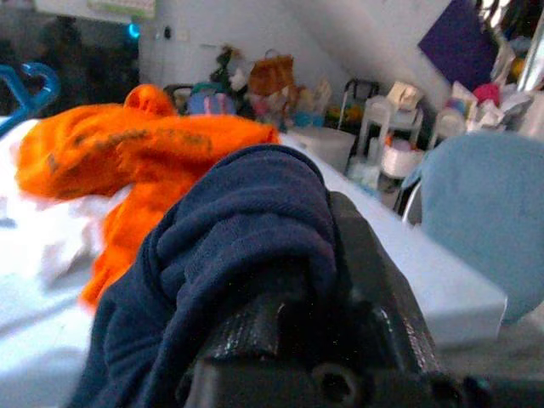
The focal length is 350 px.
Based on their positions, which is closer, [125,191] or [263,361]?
[263,361]

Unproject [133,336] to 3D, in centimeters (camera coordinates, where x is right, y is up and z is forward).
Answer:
(-3.8, -3.7, 9.6)

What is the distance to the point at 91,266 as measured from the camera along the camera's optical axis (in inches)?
11.05

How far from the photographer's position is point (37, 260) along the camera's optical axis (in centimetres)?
27.7

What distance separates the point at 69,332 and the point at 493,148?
2.920ft

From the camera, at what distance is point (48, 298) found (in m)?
0.249

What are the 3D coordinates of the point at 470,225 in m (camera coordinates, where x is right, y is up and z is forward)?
(0.449, -0.053, 0.788)

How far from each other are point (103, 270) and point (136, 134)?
0.404 ft

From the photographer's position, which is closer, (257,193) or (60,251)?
(257,193)

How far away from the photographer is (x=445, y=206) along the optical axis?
0.800 meters

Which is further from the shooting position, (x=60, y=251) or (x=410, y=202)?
(x=410, y=202)

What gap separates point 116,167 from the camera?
320 millimetres

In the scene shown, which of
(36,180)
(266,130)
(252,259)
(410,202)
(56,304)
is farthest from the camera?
(410,202)

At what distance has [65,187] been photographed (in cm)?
31.9

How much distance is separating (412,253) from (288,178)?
0.345 m

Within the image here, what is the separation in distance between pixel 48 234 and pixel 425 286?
1.080 feet

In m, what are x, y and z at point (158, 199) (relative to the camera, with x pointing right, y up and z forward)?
(-0.097, 0.003, 0.298)

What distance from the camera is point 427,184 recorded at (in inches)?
31.93

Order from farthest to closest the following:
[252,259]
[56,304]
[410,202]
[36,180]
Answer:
[410,202], [36,180], [56,304], [252,259]

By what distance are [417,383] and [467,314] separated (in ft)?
0.957

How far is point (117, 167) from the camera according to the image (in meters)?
0.320

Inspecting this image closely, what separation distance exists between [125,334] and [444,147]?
2.837 ft

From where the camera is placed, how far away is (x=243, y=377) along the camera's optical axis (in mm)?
60
